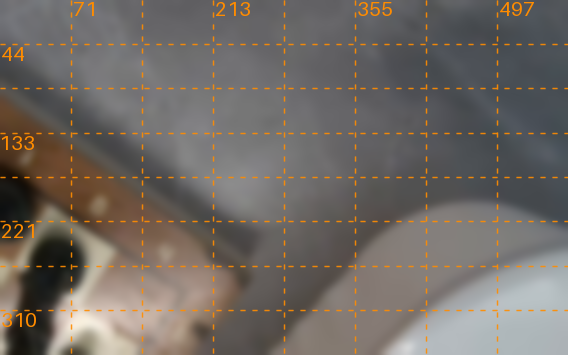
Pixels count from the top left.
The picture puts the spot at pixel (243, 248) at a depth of 17.4 cm.
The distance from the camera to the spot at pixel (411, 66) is 16.6 cm.
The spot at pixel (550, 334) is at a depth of 19.8 cm.
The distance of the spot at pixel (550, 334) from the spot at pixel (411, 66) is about 10.9 cm.
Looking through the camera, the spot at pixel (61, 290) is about 13.8 cm away.
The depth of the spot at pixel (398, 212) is 17.8 cm.
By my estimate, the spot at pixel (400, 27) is 16.3 cm from the camera.
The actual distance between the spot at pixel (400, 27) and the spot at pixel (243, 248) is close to 8.0 cm.
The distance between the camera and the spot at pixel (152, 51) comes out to 15.3 cm.
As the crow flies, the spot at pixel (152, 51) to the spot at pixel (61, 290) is 7.4 cm.
